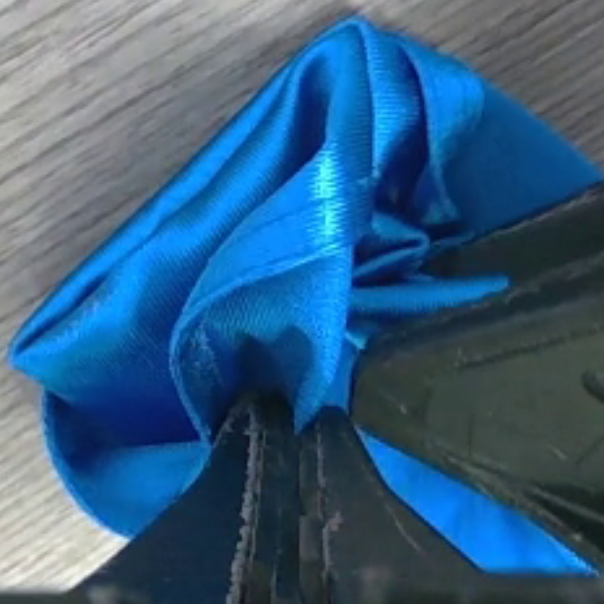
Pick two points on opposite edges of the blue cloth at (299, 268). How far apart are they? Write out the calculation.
Actual size ~ 8.2 cm
Endpoints: (72, 490), (486, 87)
Size in the image = sqrt((486 - 72)**2 + (490 - 87)**2) = 578 px
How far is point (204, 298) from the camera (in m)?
0.131
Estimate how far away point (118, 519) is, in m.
0.148
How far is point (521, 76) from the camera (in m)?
0.157
